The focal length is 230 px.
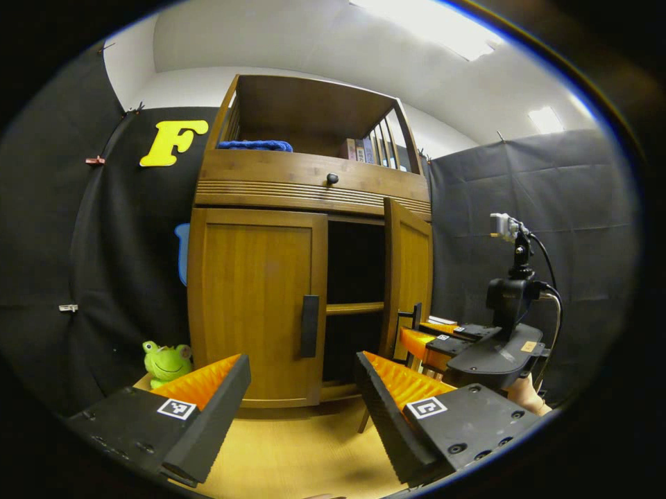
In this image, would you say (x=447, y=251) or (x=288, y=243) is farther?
(x=447, y=251)

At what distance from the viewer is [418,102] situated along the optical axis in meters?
1.81

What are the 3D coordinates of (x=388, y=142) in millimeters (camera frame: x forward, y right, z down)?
(925, 284, -573)

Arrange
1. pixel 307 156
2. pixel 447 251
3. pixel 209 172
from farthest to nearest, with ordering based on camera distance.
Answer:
pixel 447 251
pixel 307 156
pixel 209 172

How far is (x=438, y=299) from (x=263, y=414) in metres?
1.19

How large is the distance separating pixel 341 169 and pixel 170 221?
2.357 ft

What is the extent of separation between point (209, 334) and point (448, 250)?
133.7cm

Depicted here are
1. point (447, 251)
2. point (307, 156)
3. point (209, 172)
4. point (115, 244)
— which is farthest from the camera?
point (447, 251)

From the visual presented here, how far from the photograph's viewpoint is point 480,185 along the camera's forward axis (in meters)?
1.11

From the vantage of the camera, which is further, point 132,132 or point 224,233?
point 132,132

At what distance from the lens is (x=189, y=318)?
0.35 meters

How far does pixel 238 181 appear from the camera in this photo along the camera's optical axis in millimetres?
416

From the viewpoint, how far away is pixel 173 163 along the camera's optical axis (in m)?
0.72

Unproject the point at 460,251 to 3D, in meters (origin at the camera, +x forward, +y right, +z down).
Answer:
(1.200, 0.782, 0.014)

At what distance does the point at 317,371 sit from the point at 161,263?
2.462 feet

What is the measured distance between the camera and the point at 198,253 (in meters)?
0.37

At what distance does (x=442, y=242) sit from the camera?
1303mm

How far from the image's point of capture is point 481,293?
1059 mm

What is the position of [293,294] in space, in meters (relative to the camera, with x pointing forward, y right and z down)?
(0.433, -0.077, 0.104)

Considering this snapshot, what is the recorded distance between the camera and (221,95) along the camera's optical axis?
93.8 cm

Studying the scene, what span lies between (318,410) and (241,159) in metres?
0.77

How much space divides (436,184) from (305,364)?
148.1 cm
